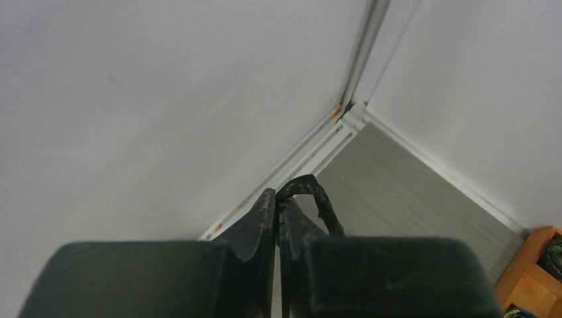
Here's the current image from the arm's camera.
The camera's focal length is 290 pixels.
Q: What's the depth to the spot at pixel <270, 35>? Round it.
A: 32cm
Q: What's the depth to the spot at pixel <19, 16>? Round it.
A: 15cm
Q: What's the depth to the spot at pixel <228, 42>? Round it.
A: 28cm
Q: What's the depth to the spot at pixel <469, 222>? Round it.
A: 58cm
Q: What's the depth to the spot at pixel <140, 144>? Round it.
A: 28cm
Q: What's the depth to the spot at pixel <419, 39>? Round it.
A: 47cm
